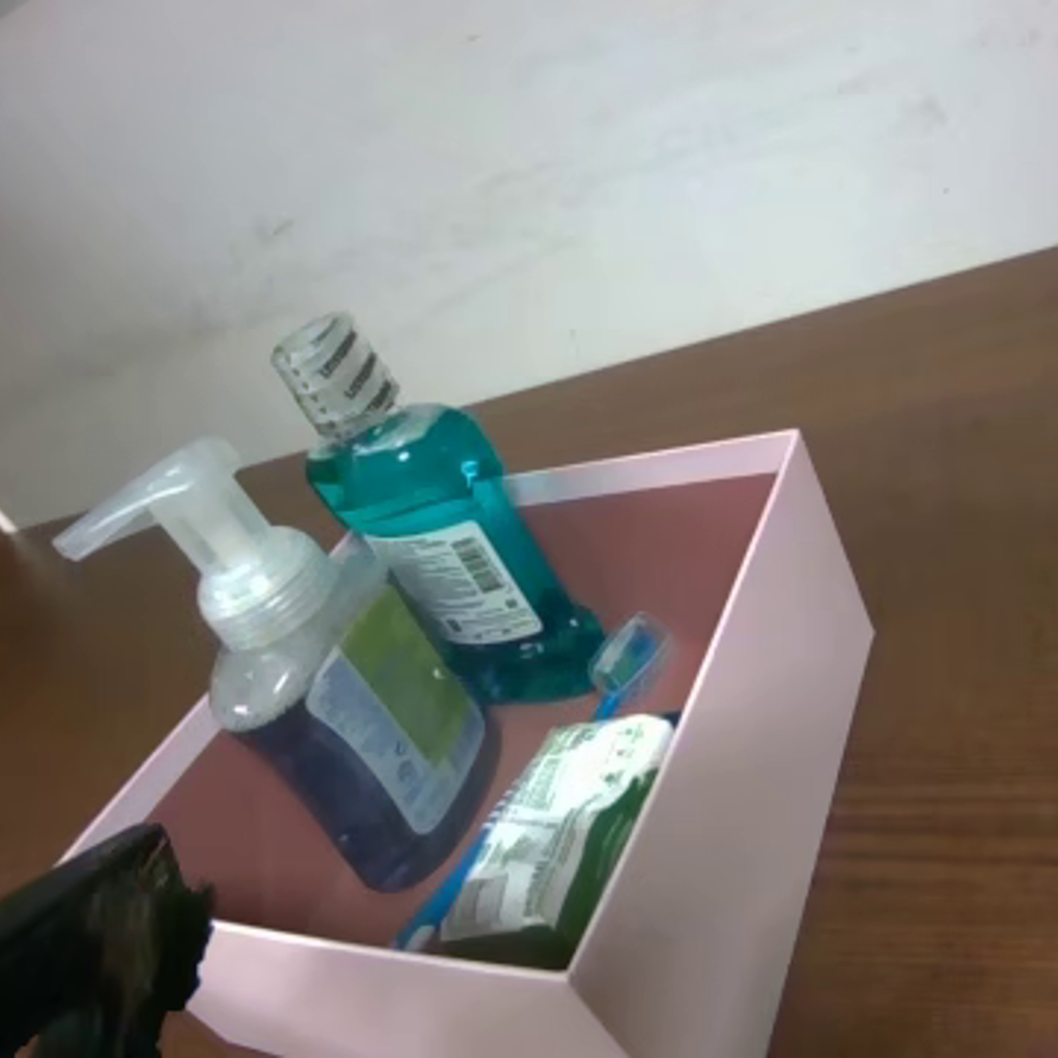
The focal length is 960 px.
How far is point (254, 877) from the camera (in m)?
0.333
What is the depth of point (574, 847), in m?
0.289
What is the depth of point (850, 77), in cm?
53.8
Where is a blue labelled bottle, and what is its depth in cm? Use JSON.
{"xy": [404, 459], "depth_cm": 33.3}
